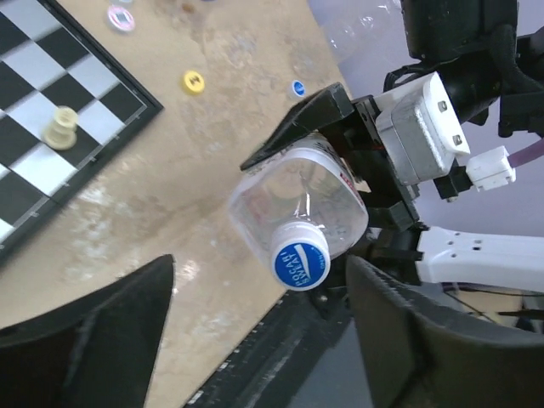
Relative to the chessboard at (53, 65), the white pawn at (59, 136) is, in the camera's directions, 22 mm to the right, 74 mm down and 25 mm back.
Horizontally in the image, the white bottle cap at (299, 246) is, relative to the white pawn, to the right.
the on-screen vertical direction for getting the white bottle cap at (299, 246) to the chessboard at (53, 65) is up
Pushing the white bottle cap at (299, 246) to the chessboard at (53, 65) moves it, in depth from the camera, farther
